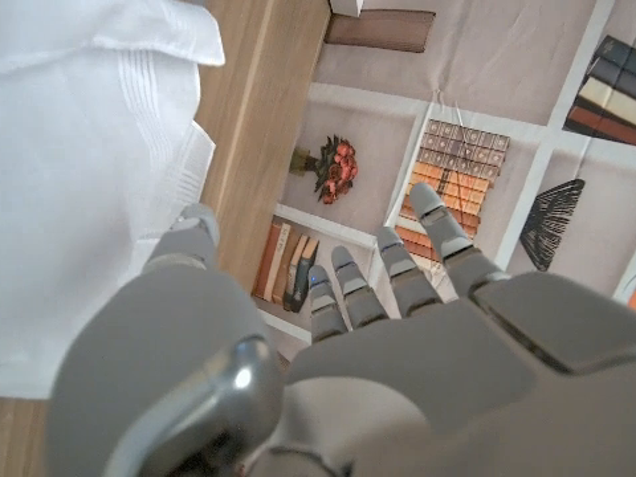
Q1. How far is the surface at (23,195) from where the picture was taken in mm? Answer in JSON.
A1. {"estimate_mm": 153}

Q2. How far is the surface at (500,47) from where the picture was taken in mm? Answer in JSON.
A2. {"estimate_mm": 390}

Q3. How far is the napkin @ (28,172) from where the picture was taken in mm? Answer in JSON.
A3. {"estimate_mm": 152}

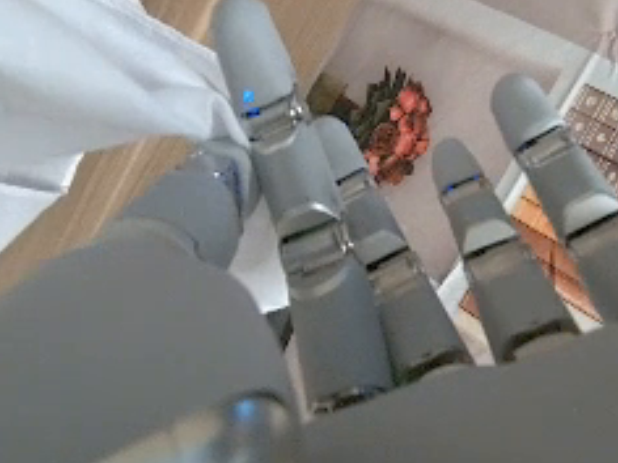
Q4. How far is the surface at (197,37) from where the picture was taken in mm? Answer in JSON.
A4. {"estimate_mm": 336}

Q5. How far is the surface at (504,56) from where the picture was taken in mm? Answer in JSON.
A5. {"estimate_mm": 431}

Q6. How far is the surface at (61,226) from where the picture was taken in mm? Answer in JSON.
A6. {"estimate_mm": 324}

